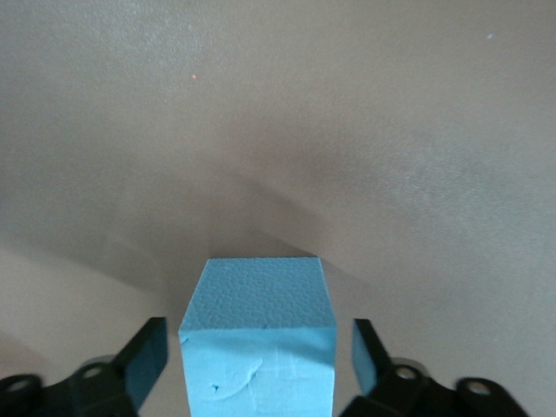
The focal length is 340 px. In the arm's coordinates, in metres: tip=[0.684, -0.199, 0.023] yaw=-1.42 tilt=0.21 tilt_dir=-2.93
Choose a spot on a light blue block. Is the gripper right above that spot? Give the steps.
Light blue block: pixel (257, 330)
Where the gripper would land: (259, 339)
Gap right in the picture ≈ 0.001 m
Gap up in the picture ≈ 0.028 m
Picture right, in the arm's axes = (cos(yaw), sin(yaw)) = (cos(-1.42), sin(-1.42)) = (0.150, -0.989)
Picture up, in the arm's axes = (-sin(yaw), cos(yaw)) = (0.989, 0.150)
Move = gap right * picture right + gap up * picture up = 0.001 * (0.150, -0.989) + 0.028 * (0.989, 0.150) = (0.028, 0.003) m
Target = tip + move = (0.684, -0.199) + (0.028, 0.003) = (0.712, -0.196) m
Distance to move = sqrt(0.028^2 + 0.003^2) = 0.028 m
Lined up (within 0.02 m)? 0.028 >= 0.02, so no
